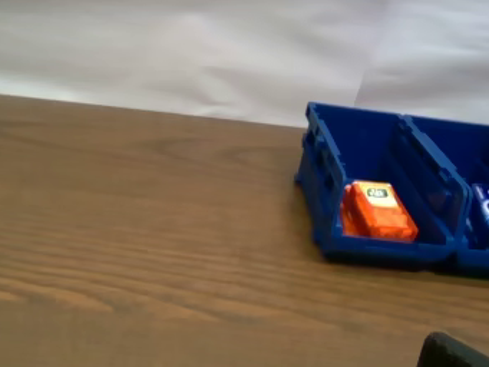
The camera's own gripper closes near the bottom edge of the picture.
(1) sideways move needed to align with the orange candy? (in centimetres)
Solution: Right: 14cm.
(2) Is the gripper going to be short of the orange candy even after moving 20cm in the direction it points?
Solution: Yes.
